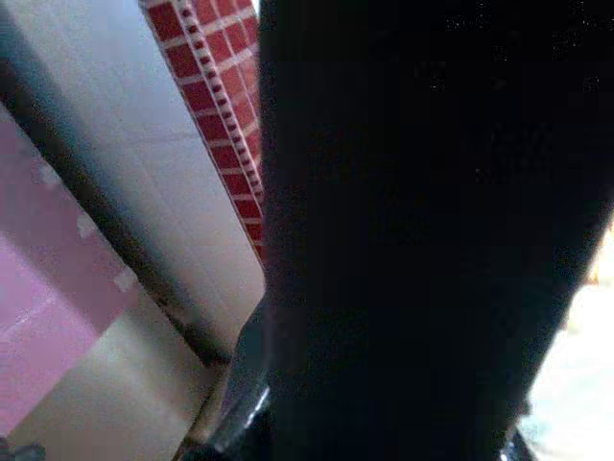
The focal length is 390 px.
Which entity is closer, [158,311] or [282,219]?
[282,219]

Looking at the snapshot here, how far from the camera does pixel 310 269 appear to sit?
0.065m

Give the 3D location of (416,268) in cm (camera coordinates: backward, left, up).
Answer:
(-6.0, -1.7, -0.7)

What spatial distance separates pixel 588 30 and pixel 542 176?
1.8 centimetres

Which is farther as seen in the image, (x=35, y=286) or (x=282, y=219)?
(x=35, y=286)

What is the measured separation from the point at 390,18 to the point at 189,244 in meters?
0.769

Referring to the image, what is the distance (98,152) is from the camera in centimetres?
69.8

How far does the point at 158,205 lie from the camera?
0.731 metres

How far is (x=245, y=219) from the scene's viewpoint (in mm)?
641

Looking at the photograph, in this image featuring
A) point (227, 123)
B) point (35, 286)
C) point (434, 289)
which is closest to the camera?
point (434, 289)

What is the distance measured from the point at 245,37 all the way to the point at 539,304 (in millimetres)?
557

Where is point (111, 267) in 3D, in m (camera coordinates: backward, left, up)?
(-0.723, 0.364, -0.082)

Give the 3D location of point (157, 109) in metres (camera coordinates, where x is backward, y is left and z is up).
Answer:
(-0.566, 0.218, 0.164)

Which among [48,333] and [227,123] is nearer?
[227,123]

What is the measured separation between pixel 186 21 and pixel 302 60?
0.475 m

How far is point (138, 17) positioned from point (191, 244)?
1.356 ft

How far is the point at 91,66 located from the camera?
566 mm

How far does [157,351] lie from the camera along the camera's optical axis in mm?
839

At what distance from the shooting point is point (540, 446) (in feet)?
2.549

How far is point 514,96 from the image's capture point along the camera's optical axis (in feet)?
0.171

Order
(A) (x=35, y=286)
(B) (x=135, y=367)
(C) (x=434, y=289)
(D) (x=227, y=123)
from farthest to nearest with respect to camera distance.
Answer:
(B) (x=135, y=367), (A) (x=35, y=286), (D) (x=227, y=123), (C) (x=434, y=289)

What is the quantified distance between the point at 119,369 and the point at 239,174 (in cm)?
47.7

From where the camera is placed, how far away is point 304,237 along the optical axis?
6.3cm
